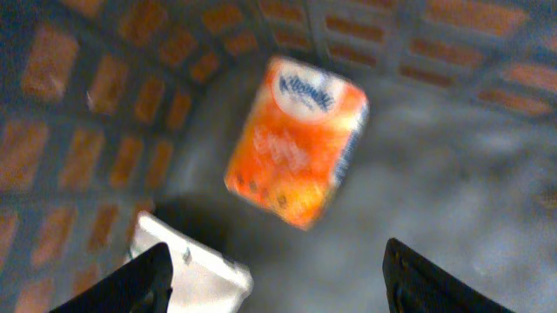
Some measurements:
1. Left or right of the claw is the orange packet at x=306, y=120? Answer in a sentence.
Relative to the end effector, the orange packet at x=306, y=120 falls on the right.
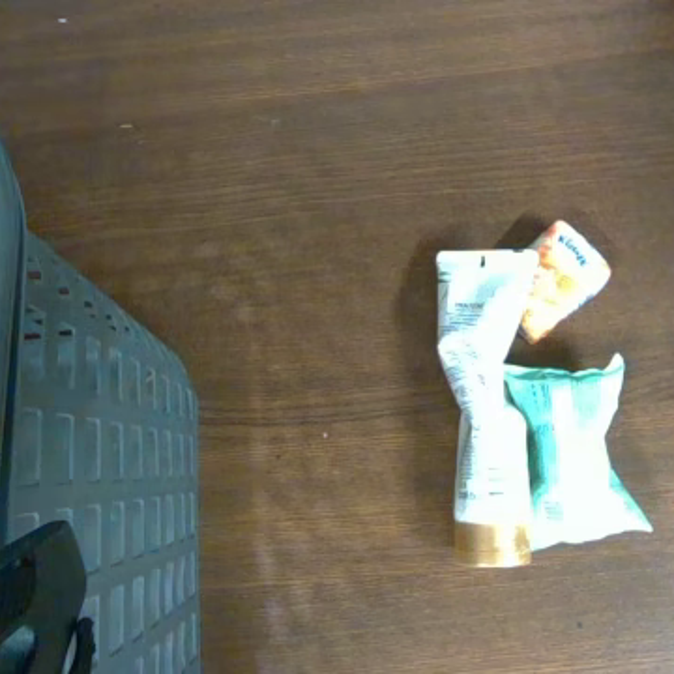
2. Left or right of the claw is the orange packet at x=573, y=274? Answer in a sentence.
Relative to the end effector, the orange packet at x=573, y=274 falls on the right.
